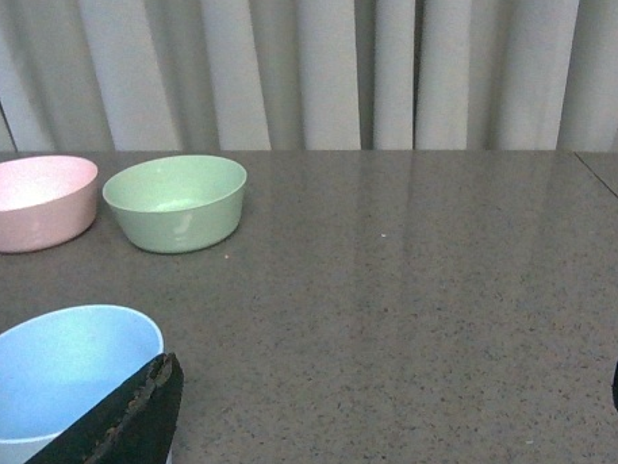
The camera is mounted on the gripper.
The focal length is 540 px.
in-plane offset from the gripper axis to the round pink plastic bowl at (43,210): left by 23.8 cm and down by 11.6 cm
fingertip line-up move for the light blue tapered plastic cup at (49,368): left by 13.7 cm and down by 9.7 cm
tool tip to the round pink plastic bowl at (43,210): 39.7 cm
